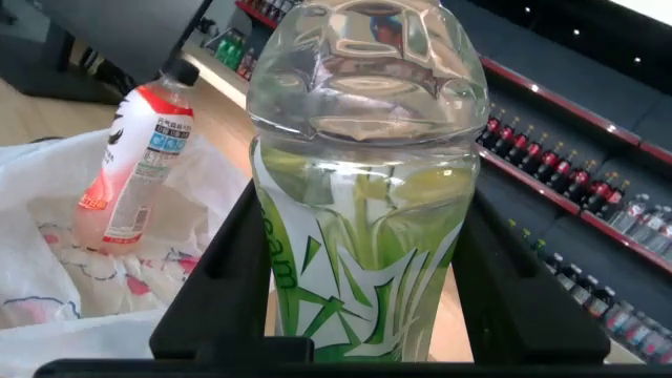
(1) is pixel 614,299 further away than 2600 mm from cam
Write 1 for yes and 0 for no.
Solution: 0
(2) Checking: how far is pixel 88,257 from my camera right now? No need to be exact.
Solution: It's about 34 cm away.
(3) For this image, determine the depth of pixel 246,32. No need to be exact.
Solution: Its depth is about 216 cm.
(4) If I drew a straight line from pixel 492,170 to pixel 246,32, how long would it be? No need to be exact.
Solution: The distance is about 169 cm.
